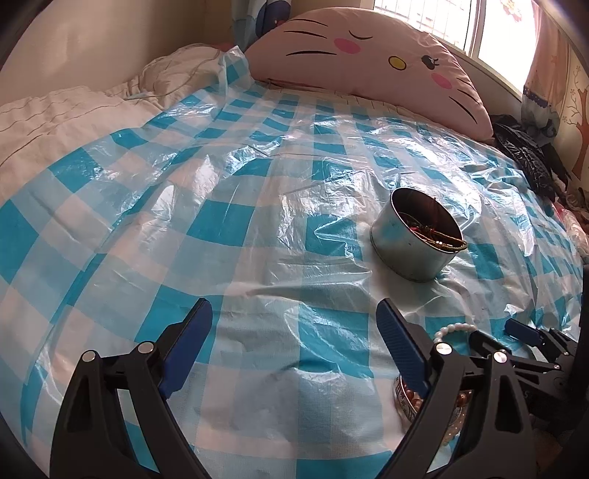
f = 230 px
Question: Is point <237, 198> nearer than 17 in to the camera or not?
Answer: Yes

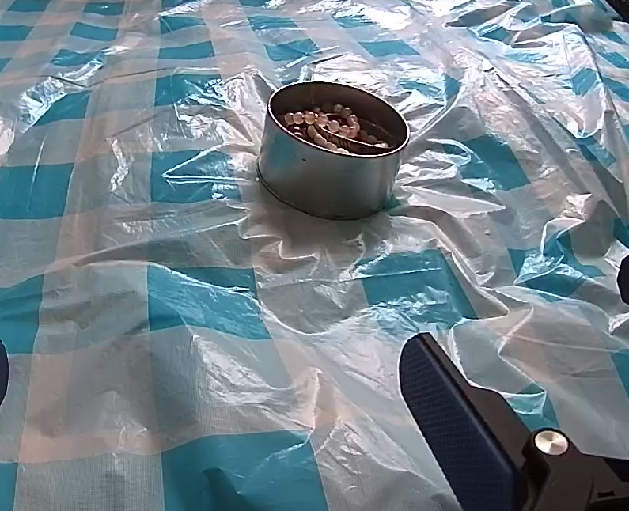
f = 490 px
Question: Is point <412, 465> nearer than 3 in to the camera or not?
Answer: No

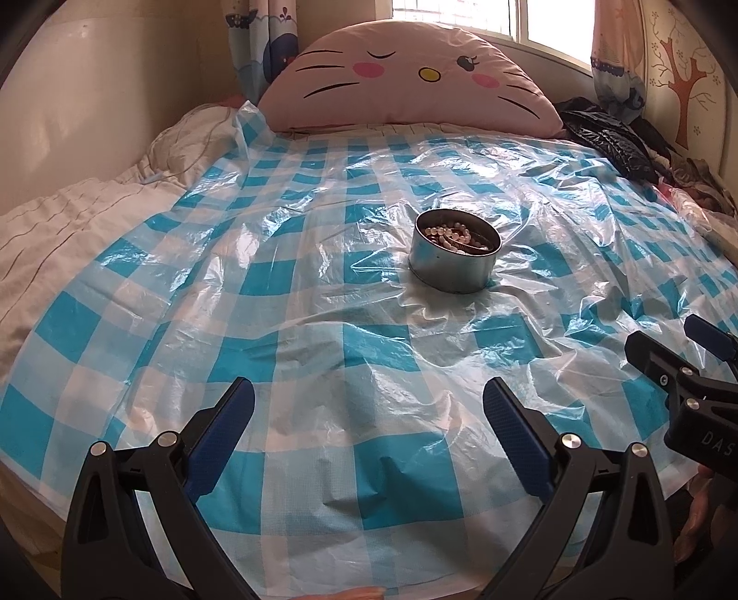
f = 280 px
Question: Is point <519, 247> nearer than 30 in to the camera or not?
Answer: Yes

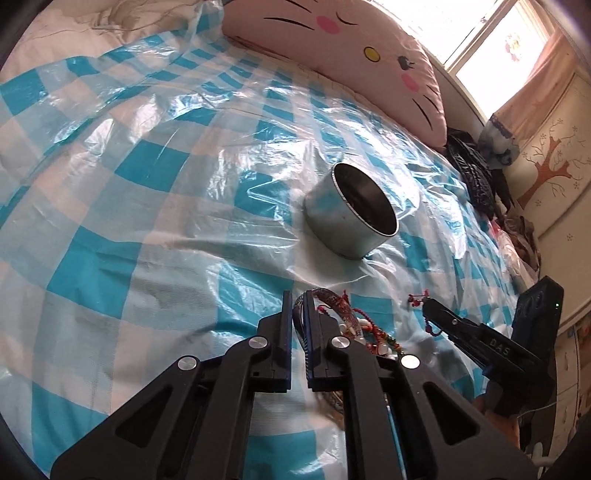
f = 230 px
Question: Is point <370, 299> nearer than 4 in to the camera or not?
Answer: No

